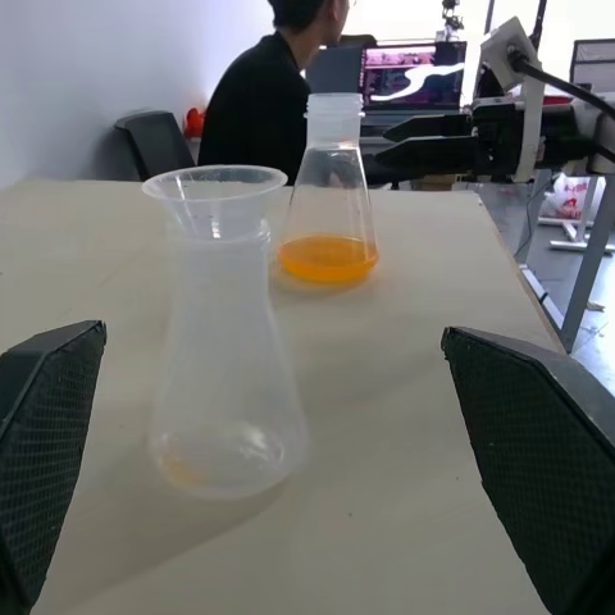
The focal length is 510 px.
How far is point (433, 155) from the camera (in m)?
0.353
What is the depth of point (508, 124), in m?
0.334
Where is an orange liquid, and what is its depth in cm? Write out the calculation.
Position in the image: (323, 259)
Endpoints: (325, 283), (329, 236)
Apparent size = sqrt((329 - 325)^2 + (283 - 236)^2) = 47 px
Real size: about 4.5 cm
Depth = focal length * real size / apparent size = 510 * 4.5 / 47 = 48.8 cm
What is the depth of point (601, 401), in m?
0.066
